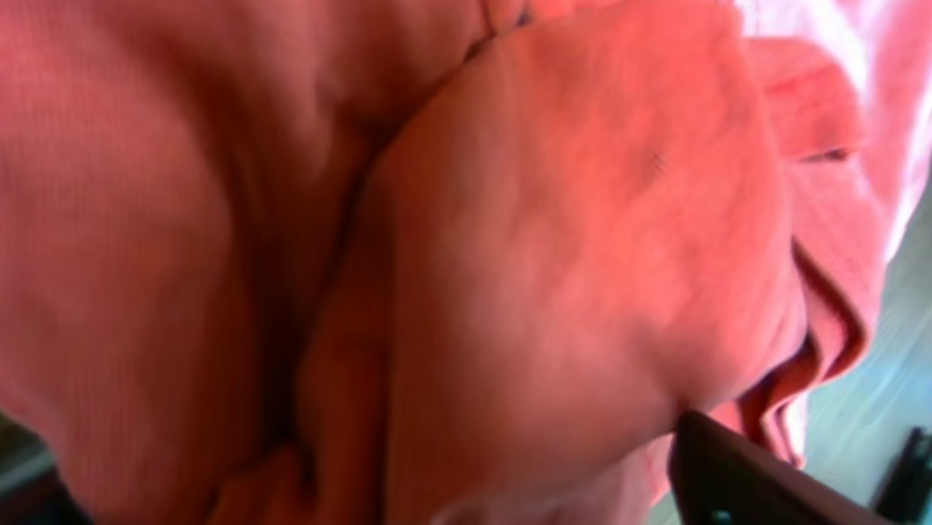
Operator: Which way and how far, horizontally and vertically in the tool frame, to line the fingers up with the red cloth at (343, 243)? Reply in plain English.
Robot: To center the red cloth at (343, 243) on the tool axis, the gripper moves 1.3 cm to the left and 3.1 cm up.
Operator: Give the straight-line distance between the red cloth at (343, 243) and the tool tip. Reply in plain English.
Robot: The red cloth at (343, 243) sits 3.5 cm from the gripper's fingertips.
